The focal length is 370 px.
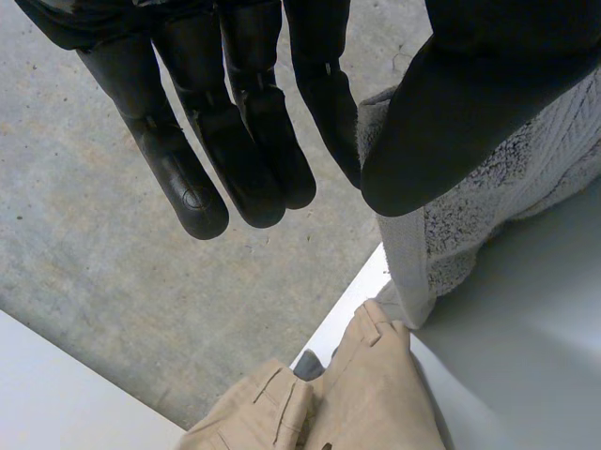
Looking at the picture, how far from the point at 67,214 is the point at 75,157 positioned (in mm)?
86

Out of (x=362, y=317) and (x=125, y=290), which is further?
(x=125, y=290)

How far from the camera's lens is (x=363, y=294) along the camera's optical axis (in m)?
0.520

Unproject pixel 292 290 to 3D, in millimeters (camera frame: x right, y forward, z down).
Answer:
(-14, 597, 100)

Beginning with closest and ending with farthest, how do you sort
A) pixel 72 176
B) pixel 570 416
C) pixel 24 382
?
pixel 570 416, pixel 24 382, pixel 72 176

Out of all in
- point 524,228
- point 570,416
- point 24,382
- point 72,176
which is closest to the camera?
point 570,416

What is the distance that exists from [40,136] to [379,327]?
1.829 feet

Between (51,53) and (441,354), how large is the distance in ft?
2.145

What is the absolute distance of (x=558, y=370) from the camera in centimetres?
19.6

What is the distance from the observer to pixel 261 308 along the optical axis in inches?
23.32

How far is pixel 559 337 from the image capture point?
208mm

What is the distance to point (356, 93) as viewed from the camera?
1.968 ft

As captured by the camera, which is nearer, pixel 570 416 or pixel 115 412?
pixel 570 416

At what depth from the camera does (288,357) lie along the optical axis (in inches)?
23.59

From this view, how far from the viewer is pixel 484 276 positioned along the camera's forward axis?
0.301 metres

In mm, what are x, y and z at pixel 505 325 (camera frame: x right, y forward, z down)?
(139, 248, 66)

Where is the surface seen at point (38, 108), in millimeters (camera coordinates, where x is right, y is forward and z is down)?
(-392, 544, -179)

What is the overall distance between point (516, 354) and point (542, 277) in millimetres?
59

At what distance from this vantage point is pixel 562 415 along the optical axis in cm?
18.0

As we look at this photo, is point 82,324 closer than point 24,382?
No

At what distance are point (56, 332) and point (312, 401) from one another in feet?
1.422

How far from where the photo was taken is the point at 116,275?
565mm

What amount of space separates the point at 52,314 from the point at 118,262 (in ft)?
0.417
